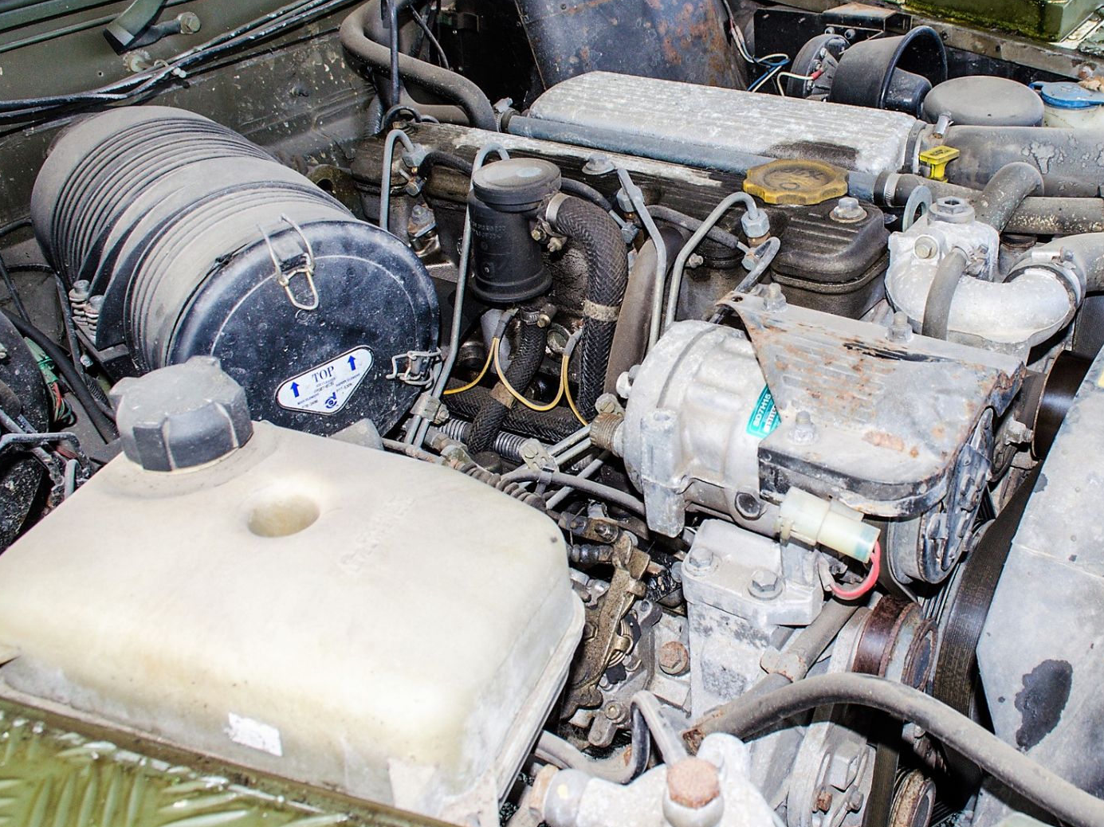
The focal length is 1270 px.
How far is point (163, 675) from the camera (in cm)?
57.2
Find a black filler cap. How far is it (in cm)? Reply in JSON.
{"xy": [182, 415], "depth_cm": 62.9}
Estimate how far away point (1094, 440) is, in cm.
70.8
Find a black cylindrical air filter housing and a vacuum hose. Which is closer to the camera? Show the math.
Black cylindrical air filter housing: pixel (233, 269), depth ≈ 79.4 cm
Vacuum hose: pixel (413, 69), depth ≈ 112.1 cm
Comparison: 79.4 < 112.1
Answer: black cylindrical air filter housing
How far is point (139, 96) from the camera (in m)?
1.028
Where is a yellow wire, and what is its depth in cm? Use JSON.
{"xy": [515, 392], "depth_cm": 96.1}
